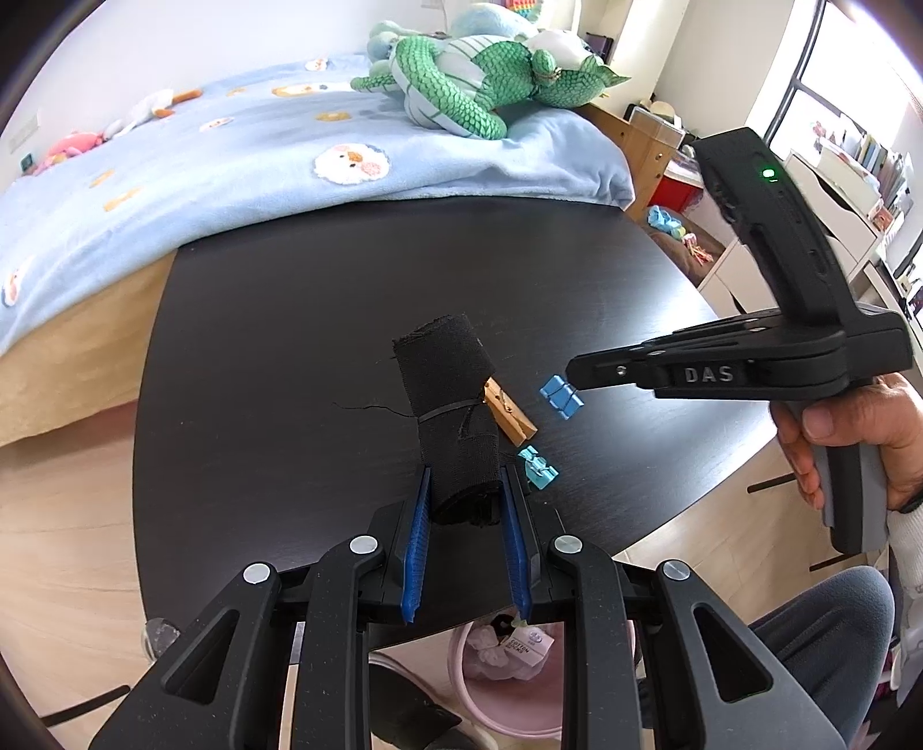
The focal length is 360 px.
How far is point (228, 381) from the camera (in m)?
0.202
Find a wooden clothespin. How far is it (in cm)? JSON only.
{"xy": [514, 423], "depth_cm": 21.2}
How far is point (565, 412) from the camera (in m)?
0.214
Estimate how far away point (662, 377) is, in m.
0.115
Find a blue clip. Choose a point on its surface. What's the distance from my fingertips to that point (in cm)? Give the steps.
Where the fingertips would meet: pixel (465, 483), depth ~ 13.1 cm
Blue clip: pixel (559, 392), depth ~ 21.0 cm
Forward = object depth - fingertip depth = 21.0 - 13.1 = 7.9 cm
Right of the fingertips ~ 5.7 cm
Down from the fingertips ~ -3.4 cm
Total distance = sqrt(forward**2 + right**2 + down**2) = sqrt(7.9**2 + 5.7**2 + (-3.4)**2) = 10.3 cm
